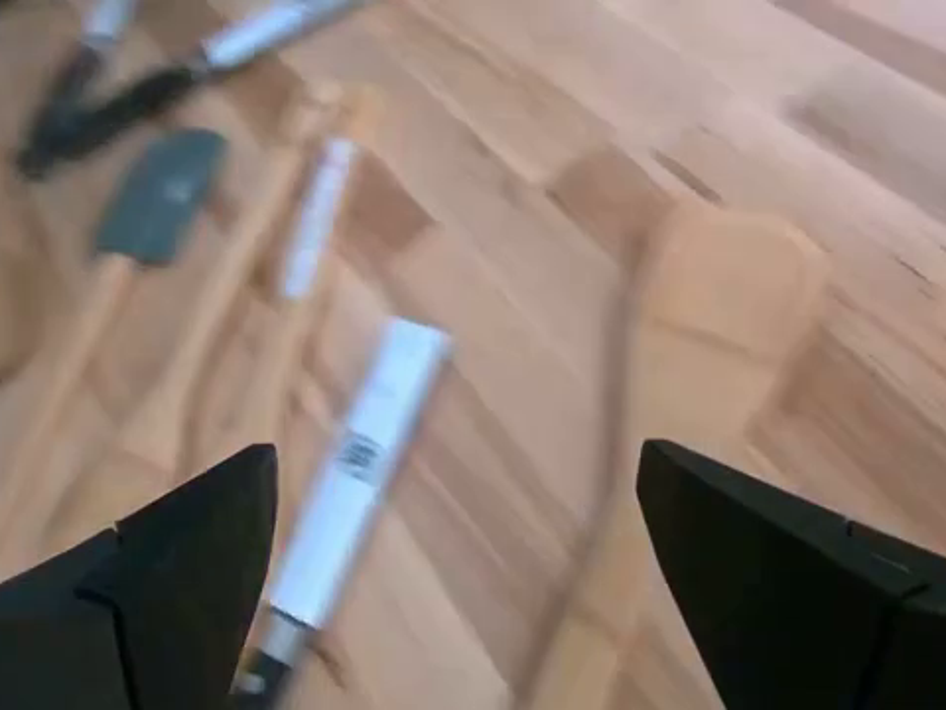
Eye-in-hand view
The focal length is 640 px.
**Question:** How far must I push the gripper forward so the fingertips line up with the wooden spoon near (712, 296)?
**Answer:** I'd say 0.141 m.

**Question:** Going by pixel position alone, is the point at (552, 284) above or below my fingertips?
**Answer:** In the picture, the point at (552, 284) is above the fingertips.

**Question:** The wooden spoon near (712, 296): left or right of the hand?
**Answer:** Easy: right.

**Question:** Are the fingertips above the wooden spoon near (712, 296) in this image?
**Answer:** No.

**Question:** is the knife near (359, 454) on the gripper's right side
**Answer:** No

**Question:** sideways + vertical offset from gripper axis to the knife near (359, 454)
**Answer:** It's 0.031 m to the left and 0.073 m down.

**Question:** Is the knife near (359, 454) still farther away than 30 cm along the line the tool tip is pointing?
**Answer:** No

